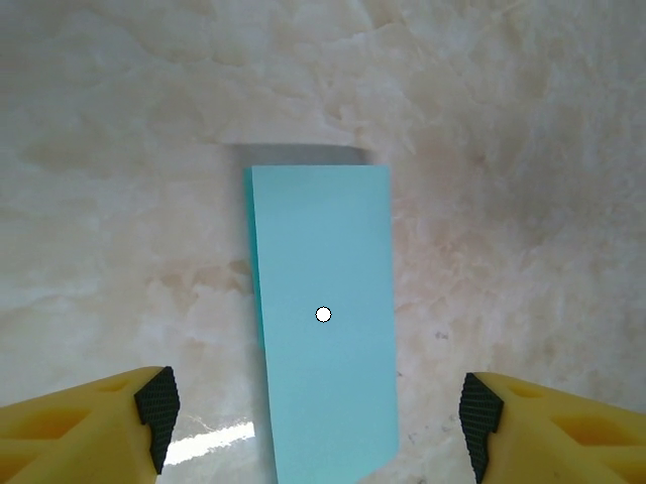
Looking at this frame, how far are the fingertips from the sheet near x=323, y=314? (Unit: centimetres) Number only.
14.9

